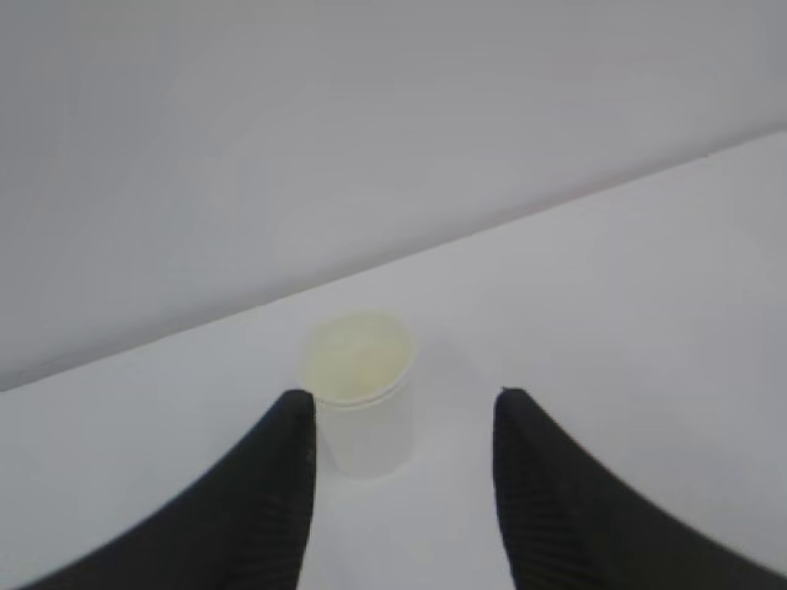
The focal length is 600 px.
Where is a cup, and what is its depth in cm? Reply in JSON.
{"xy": [359, 355], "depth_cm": 36.7}
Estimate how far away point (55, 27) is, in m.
0.351
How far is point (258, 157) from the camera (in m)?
0.454
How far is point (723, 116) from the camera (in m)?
0.623
